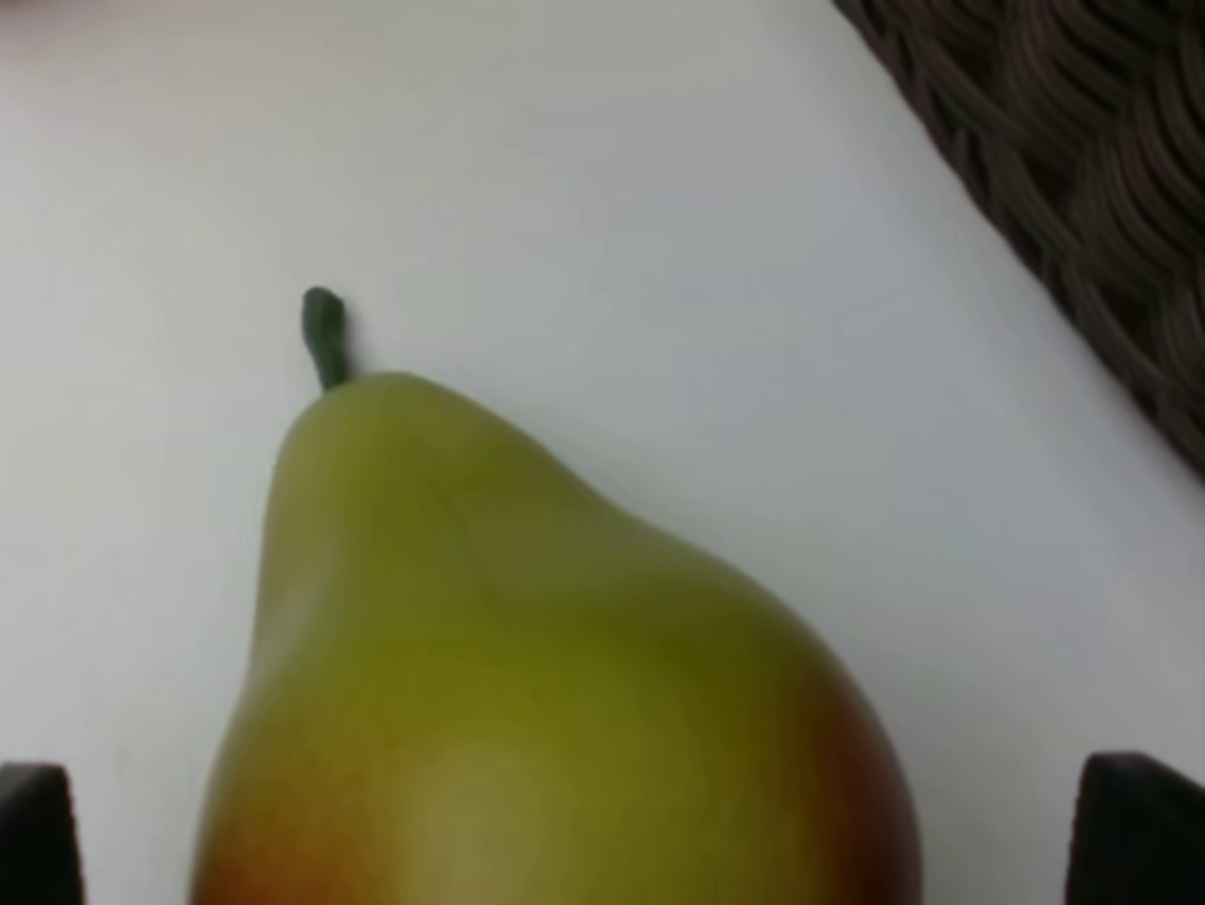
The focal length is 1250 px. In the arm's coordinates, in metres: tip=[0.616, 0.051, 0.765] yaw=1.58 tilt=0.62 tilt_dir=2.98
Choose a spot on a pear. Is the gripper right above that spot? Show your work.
Pear: pixel (538, 756)
Spot straight below the gripper: (588, 830)
Offset right in the picture ≈ -0.008 m
Offset up in the picture ≈ 0.006 m
Picture right, in the arm's axes = (cos(yaw), sin(yaw)) = (cos(1.58), sin(1.58)) = (-0.009, 1.000)
Picture up, in the arm's axes = (-sin(yaw), cos(yaw)) = (-1.000, -0.009)
Move = offset right × picture right + offset up × picture up = -0.008 × (-0.009, 1.000) + 0.006 × (-1.000, -0.009) = (-0.006, -0.008) m
New position = tip + move = (0.616, 0.051) + (-0.006, -0.008) = (0.610, 0.043) m
Distance to move = √((-0.006)² + (-0.008)²) = 0.010 m
Lined up (within 0.02 m)? 0.010 < 0.02, so yes
